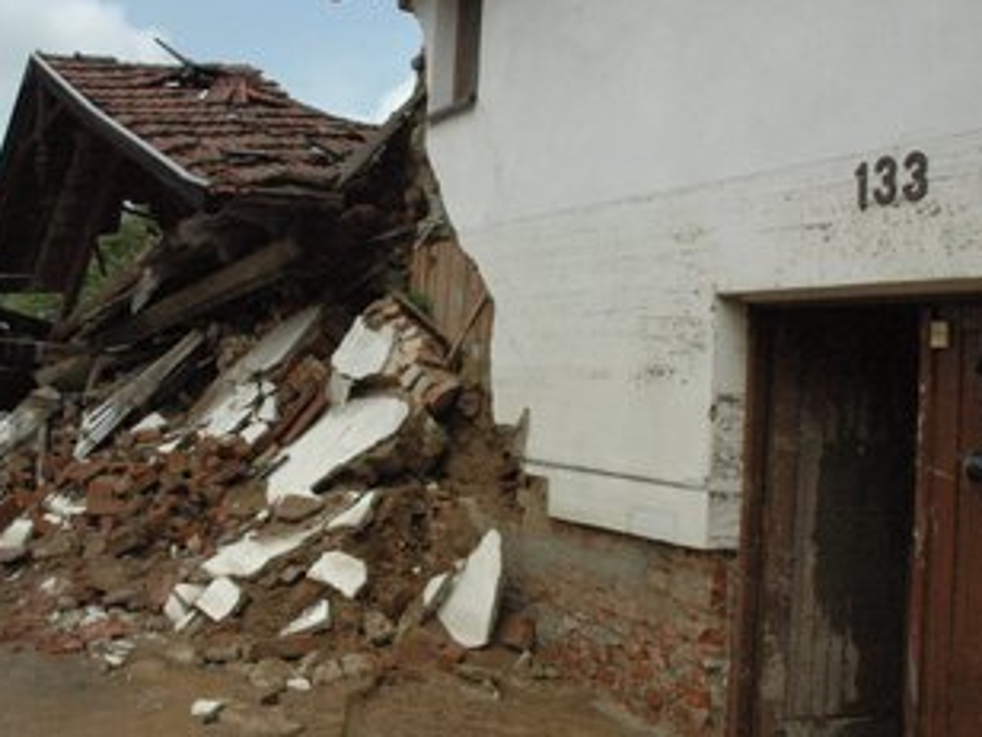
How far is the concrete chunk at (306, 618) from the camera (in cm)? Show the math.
Endpoints: (279, 636), (330, 605)
Actual size ≈ 30.8 cm
Size in the image = √((330 − 279)² + (636 − 605)²) = 60 px
Focal length ≈ 1190 px
Distance = focal length × actual size / size in the image = 1190 × 30.8 / 60 = 610.9 cm
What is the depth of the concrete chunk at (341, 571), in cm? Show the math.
Endpoints: (315, 560), (365, 586)
Actual size ≈ 30.1 cm
Size in the image = √((365 − 315)² + (586 − 560)²) = 56 px
Distance = focal length × actual size / size in the image = 1190 × 30.1 / 56 = 639.6 cm
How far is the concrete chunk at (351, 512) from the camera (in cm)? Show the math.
Endpoints: (330, 531), (377, 490)
Actual size ≈ 34.9 cm
Size in the image = √((377 − 330)² + (531 − 490)²) = 62 px
Distance = focal length × actual size / size in the image = 1190 × 34.9 / 62 = 669.9 cm
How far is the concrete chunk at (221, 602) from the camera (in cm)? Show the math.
Endpoints: (234, 581), (206, 617)
Actual size ≈ 24.7 cm
Size in the image = √((234 − 206)² + (617 − 581)²) = 46 px
Distance = focal length × actual size / size in the image = 1190 × 24.7 / 46 = 639.0 cm
